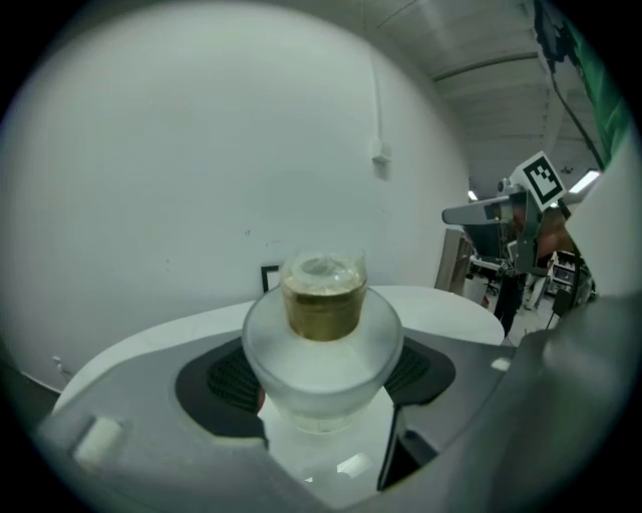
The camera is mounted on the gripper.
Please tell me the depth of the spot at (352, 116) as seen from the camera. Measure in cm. approx. 49.1 cm
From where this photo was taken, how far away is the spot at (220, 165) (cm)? approx. 33.7 cm
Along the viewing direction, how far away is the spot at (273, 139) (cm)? approx. 38.7 cm
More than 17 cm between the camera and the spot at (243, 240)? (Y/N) Y
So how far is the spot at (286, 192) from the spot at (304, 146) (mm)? approx. 173 mm
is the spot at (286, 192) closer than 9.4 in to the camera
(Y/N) N
